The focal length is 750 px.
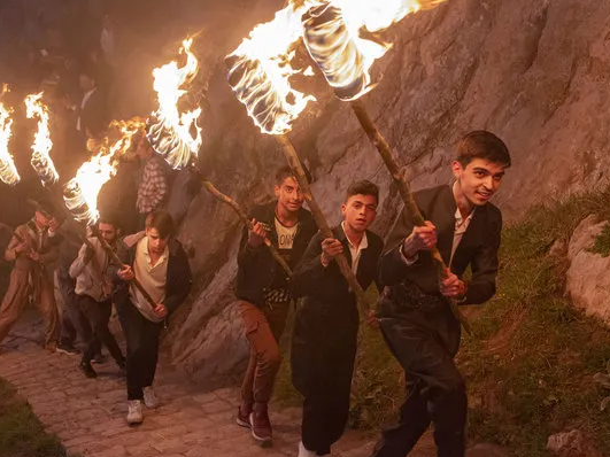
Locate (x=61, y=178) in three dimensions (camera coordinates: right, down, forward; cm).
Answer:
(-635, -130, 1962)

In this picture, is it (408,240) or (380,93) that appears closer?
(408,240)

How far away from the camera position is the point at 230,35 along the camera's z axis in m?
17.1

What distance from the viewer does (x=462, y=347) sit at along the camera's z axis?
25.2 feet

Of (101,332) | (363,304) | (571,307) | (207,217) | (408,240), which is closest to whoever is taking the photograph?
(408,240)

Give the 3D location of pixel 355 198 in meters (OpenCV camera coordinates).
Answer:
(0.40, -0.24, 5.90)

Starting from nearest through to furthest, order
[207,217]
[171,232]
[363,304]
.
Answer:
[363,304], [171,232], [207,217]

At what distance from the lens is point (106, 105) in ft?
67.7

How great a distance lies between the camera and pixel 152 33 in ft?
75.0

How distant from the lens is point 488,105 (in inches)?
406

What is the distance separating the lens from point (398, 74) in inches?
462

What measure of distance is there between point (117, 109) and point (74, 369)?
35.0 feet

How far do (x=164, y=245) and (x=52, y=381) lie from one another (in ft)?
12.9

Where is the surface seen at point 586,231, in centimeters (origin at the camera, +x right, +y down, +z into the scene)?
(291, 3, 773)

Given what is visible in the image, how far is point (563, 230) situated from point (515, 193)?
133 centimetres

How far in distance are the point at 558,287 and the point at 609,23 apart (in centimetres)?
374

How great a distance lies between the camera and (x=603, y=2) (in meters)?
9.35

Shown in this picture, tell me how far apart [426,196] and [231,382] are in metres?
5.75

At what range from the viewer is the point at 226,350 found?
10639 millimetres

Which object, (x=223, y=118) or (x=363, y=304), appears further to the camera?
(x=223, y=118)

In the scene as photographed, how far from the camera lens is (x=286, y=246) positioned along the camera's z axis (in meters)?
7.39

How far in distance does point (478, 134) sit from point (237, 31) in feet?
40.8

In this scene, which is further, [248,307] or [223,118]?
[223,118]
